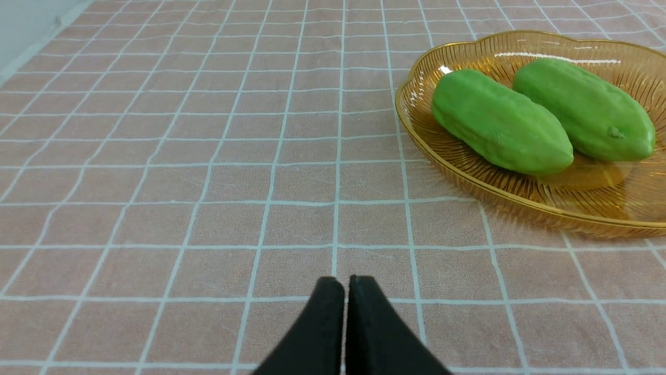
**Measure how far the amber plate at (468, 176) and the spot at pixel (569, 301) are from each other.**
8.6 cm

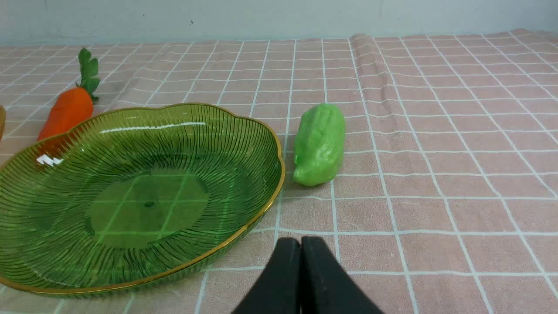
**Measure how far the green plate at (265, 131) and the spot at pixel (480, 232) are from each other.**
19.7 cm

